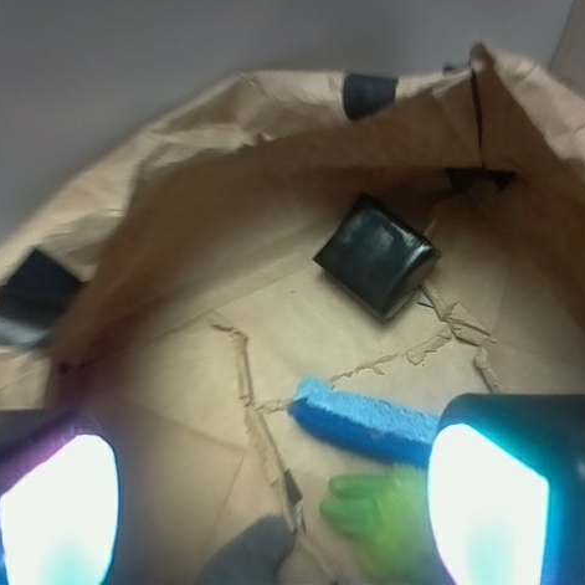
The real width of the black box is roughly 5 cm.
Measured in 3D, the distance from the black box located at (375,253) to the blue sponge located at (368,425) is 8 cm.
